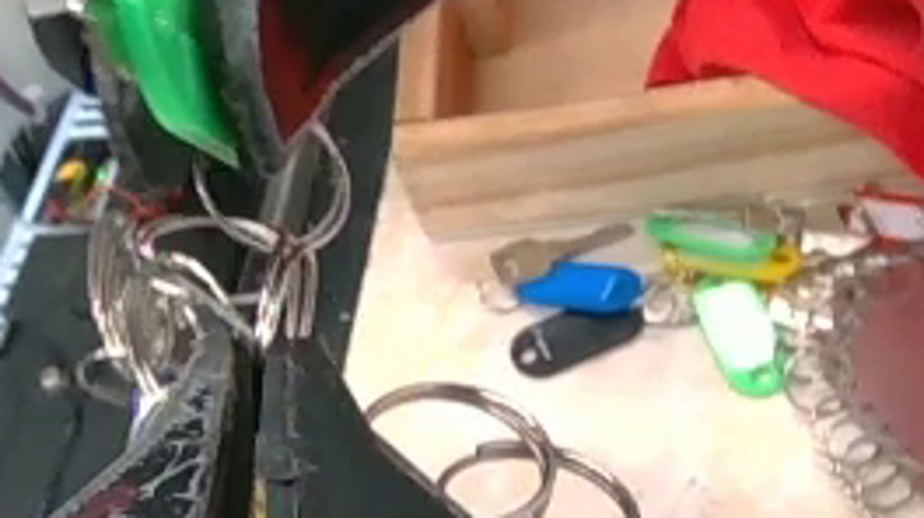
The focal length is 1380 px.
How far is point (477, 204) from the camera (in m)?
0.521
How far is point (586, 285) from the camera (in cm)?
49.6
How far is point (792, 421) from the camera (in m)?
0.440
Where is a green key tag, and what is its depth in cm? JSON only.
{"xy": [733, 306], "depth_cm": 46.9}
